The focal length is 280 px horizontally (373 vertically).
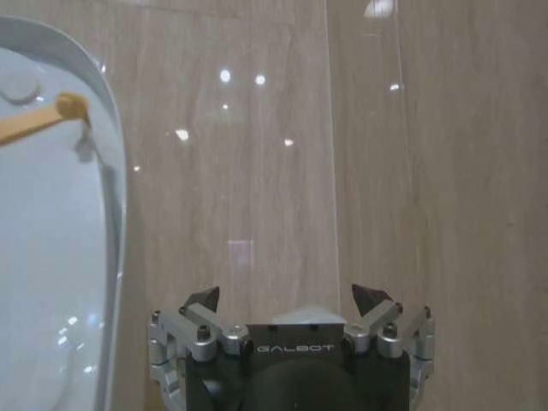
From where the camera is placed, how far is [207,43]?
0.518m

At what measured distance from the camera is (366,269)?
41.9cm

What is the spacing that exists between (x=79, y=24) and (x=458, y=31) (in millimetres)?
591

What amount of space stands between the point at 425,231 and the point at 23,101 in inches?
16.04

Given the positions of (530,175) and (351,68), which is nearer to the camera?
(530,175)

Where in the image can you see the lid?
[51,256]

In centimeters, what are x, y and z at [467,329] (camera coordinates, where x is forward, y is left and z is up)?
(23.3, -16.1, -7.3)

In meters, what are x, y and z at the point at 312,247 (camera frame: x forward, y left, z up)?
(0.460, -0.057, -0.041)

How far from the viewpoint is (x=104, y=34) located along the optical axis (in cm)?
49.4

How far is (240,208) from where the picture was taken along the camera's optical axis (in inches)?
18.00

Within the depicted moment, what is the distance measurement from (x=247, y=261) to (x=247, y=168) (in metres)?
0.120

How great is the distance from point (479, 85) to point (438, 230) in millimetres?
102

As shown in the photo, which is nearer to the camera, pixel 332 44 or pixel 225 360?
pixel 225 360

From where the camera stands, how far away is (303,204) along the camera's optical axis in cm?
47.4

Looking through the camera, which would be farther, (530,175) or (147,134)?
(147,134)

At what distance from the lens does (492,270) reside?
210 millimetres

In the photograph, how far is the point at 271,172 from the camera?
47.9cm

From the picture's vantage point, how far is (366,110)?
419 millimetres
